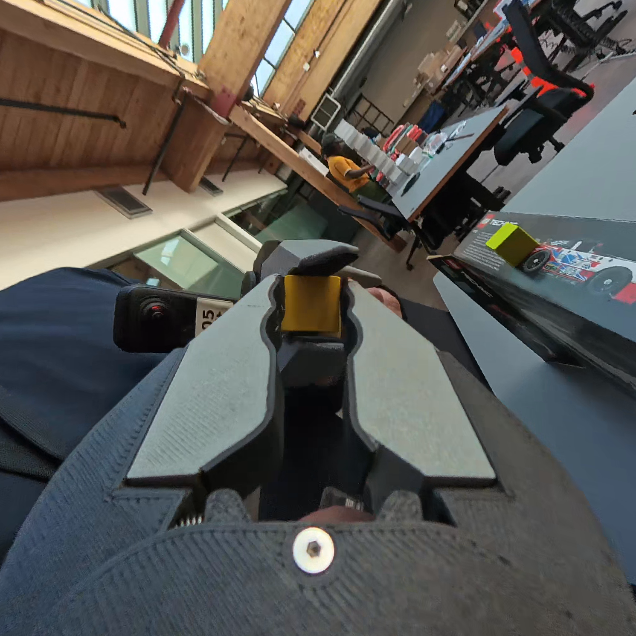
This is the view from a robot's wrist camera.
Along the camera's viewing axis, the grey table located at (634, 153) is 2.3 ft out.
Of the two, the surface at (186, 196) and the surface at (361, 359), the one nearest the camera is the surface at (361, 359).
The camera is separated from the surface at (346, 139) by 11.5 ft.
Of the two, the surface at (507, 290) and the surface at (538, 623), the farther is the surface at (507, 290).
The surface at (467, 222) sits 9.7 ft from the camera.
